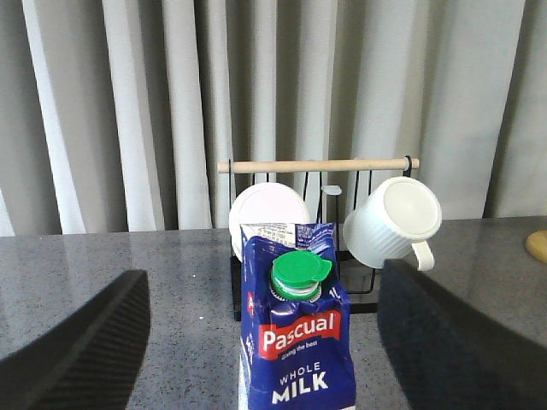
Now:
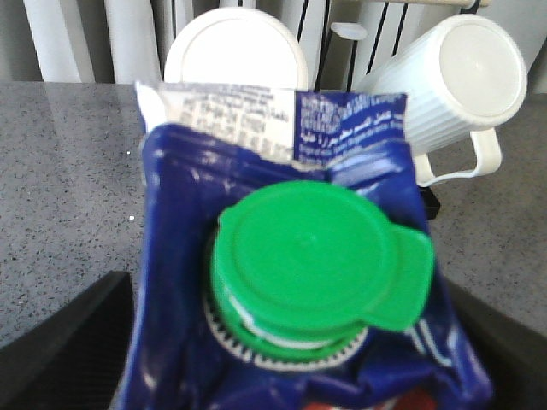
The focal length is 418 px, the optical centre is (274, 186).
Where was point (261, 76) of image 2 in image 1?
[283, 218]
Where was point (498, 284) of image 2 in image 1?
hidden
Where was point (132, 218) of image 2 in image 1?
[201, 318]
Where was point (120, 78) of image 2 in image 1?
[184, 225]
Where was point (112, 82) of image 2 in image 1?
[177, 229]
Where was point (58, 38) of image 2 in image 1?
[145, 202]
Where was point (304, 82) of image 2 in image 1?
[307, 220]
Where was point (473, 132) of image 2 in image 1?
[412, 244]
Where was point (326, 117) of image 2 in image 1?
[307, 232]
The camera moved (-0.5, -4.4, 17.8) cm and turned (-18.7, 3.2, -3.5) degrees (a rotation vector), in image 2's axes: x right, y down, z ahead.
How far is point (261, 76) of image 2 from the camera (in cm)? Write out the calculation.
Same point in image 1: (283, 218)
Lens distortion: small
Corrected for the turn = (283, 218) rotated by (18.7, -3.2, 3.5) degrees = (262, 79)
Disparity in y = 79 − 76 = 3 px, too small to triangulate
Depth ≈ 25.0 cm
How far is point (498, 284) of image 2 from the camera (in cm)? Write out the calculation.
Same point in image 1: hidden, so can't triangulate
Depth ≈ 32.0 cm
